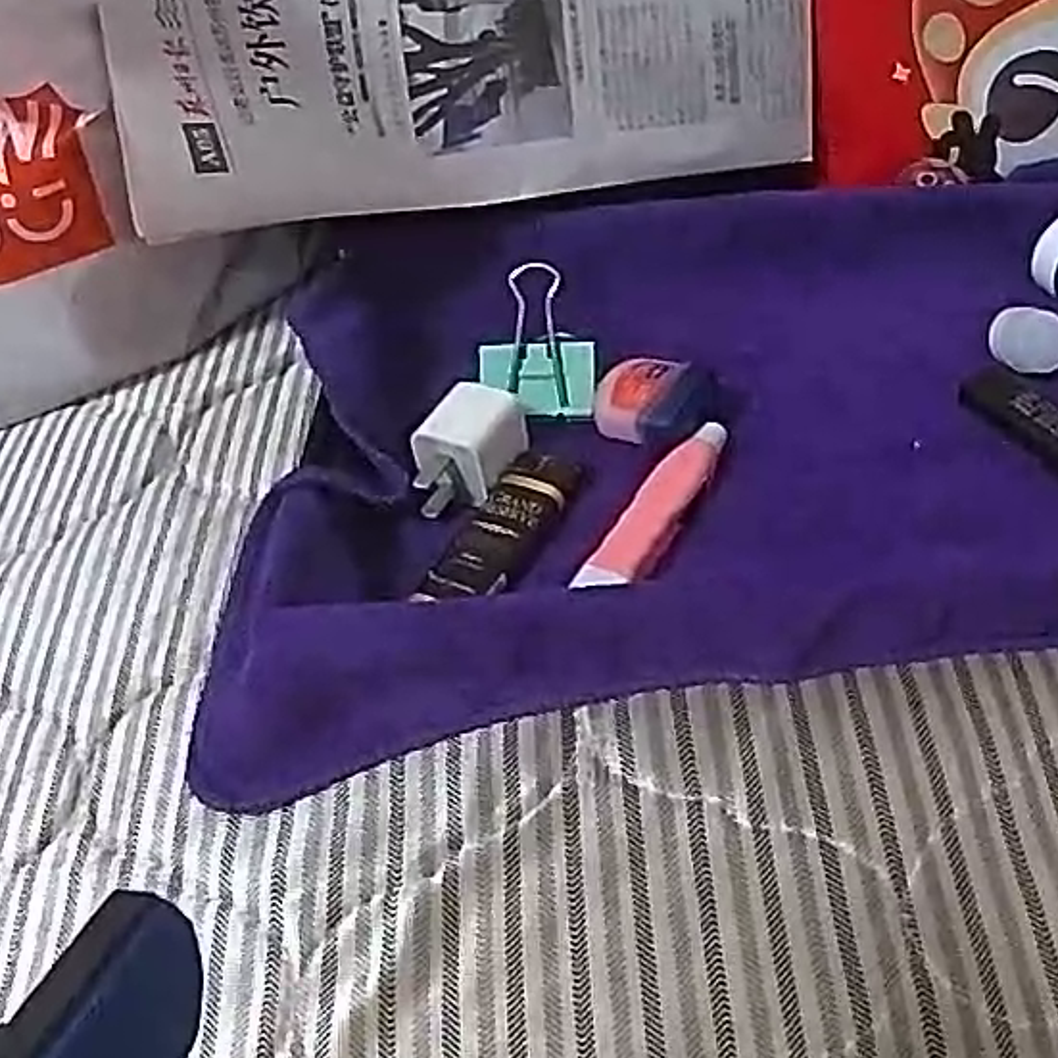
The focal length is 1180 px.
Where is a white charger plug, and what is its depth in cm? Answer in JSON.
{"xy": [457, 444], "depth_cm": 36.1}
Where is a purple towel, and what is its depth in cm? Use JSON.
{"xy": [820, 582], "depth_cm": 30.3}
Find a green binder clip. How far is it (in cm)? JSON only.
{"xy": [534, 369], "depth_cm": 40.3}
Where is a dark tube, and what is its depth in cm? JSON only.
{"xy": [507, 527], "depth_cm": 35.5}
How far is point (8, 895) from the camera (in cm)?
28.6
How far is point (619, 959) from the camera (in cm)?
27.0
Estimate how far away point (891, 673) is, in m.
0.324
